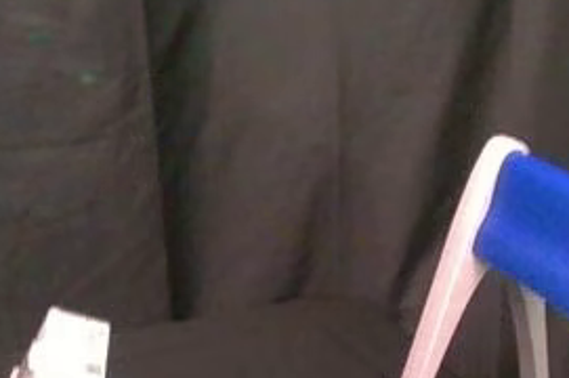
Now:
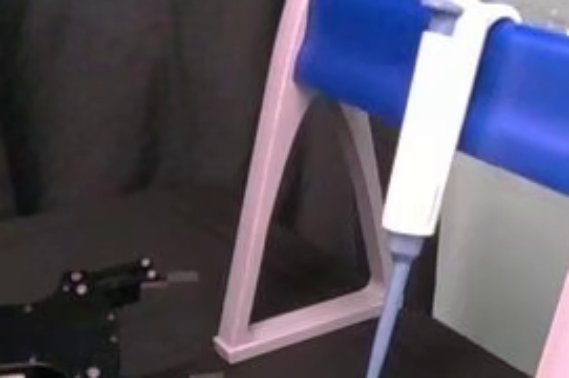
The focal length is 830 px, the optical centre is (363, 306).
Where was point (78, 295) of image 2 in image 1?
out of view
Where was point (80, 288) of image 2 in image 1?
out of view
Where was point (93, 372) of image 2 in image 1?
out of view
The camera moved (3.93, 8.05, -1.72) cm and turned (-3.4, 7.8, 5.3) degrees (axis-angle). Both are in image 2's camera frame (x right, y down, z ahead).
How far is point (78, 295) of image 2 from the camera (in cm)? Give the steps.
Match in image 1: out of view, so can't triangulate
Estimated depth ≈ 45.8 cm
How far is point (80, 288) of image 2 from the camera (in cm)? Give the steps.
Match in image 1: out of view, so can't triangulate
Estimated depth ≈ 46.1 cm
